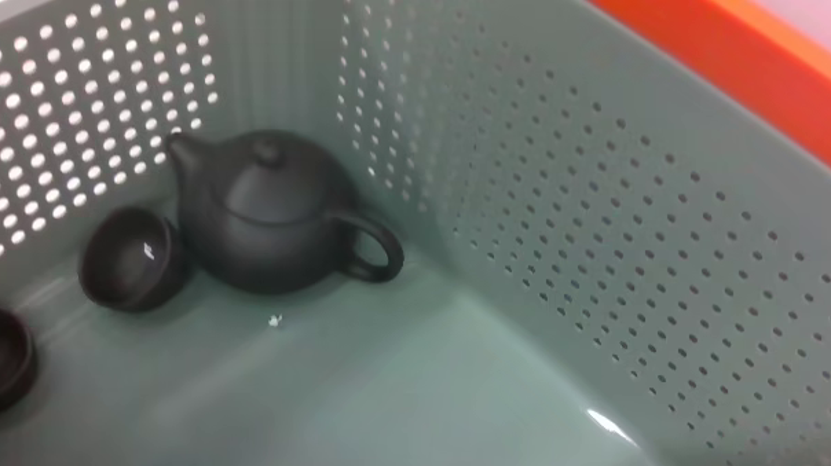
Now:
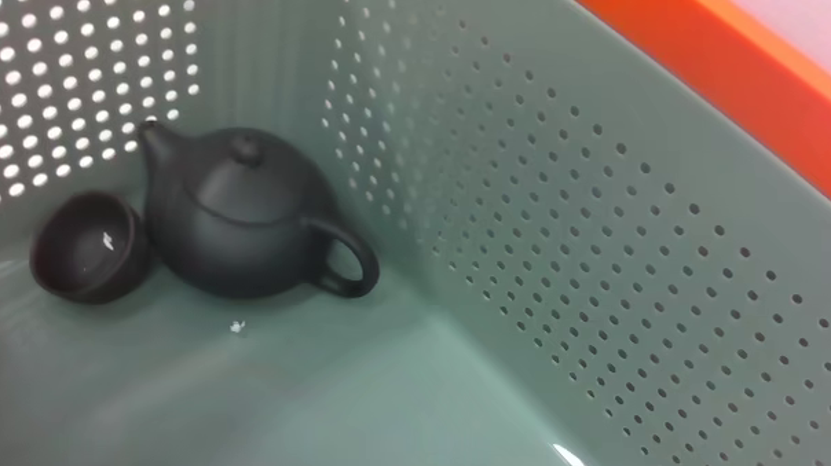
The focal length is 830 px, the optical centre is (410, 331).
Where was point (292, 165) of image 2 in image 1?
[312, 162]
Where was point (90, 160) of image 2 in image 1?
[123, 176]
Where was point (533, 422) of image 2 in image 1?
[563, 388]
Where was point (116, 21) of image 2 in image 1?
[134, 43]
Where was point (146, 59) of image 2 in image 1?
[165, 75]
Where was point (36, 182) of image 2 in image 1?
[76, 202]
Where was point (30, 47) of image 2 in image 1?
[58, 79]
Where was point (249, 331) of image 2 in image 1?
[287, 324]
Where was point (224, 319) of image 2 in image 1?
[263, 315]
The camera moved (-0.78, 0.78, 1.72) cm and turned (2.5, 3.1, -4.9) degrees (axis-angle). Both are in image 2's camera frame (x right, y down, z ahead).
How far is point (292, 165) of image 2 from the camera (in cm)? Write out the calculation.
Match in image 1: (312, 162)
Lens distortion: small
With the camera's turn undone = (312, 162) rotated by (-2.5, -3.1, 4.9) degrees = (280, 189)
Parallax in y = 189 - 165 = 24 px
Pixels from centre = 189 - 331 = -142 px
Depth = (focal length · move down - pixels from centre · move ahead) / parallax = (830 · 0.78 - (-142) · 1.72) / 24 = (647.4 - (-244.24)) / 24 = 891.64 / 24 = 37.2 cm
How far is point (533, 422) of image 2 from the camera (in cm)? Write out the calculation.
Match in image 1: (563, 388)
Lens distortion: small
With the camera's turn undone = (563, 388) rotated by (-2.5, -3.1, 4.9) degrees = (511, 435)
Parallax in x = 511 - 533 = -22 px
Pixels from centre = 511 - 410 = 101 px
Depth = (focal length · move right - pixels from centre · move ahead) / parallax = (830 · (-0.78) - 101 · 1.72) / (-22) = (-647.4 - 173.72) / (-22) = -821.12 / (-22) = 37.3 cm
